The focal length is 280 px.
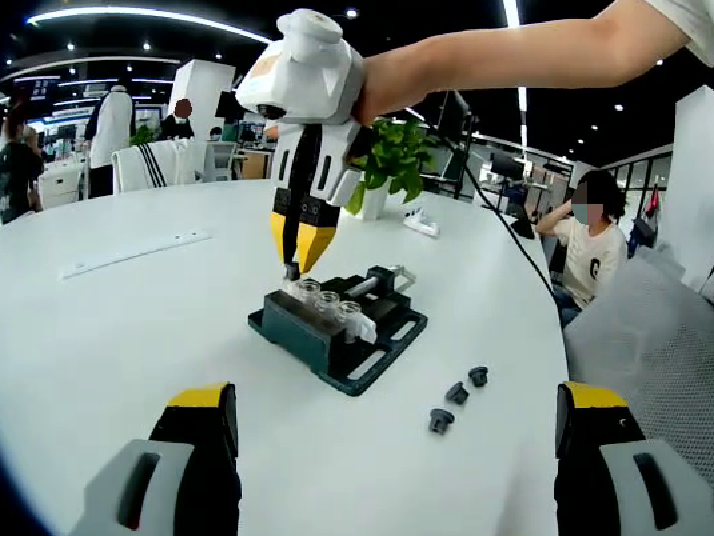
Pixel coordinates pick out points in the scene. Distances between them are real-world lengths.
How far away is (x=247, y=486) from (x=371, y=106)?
26.9 cm

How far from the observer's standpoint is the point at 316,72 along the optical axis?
147 mm

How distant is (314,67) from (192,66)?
5934 mm

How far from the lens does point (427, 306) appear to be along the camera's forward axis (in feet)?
1.188

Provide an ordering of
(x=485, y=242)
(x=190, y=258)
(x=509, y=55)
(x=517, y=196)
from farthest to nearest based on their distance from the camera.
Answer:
(x=517, y=196)
(x=485, y=242)
(x=190, y=258)
(x=509, y=55)

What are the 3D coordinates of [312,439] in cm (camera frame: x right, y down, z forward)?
(-3.2, 11.4, 16.2)

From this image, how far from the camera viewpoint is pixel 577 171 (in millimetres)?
4019

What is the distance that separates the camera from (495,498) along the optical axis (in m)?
0.120

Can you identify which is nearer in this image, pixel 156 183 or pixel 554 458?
pixel 554 458

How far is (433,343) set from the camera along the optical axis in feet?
0.935

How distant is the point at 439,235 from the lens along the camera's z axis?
0.737 meters

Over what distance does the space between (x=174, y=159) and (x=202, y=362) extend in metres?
0.984

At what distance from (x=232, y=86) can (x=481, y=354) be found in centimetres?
630.7

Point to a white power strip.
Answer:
(136, 251)

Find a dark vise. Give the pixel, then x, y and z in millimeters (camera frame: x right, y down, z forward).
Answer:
[298,334], at (-48, 53, 221)

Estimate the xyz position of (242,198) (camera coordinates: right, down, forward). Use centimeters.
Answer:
(-35.1, -20.9, 78.6)

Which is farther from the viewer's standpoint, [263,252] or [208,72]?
[208,72]

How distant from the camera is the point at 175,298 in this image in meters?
0.276

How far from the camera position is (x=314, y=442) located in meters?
0.160
